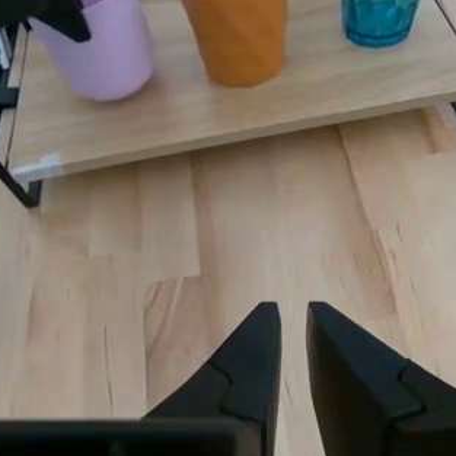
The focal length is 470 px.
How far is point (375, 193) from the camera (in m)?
0.395
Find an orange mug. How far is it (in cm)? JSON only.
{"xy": [232, 25], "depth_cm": 34.8}
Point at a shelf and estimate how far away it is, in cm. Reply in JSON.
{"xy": [273, 96], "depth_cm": 40.1}
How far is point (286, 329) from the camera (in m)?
0.341
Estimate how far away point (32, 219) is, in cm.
41.6
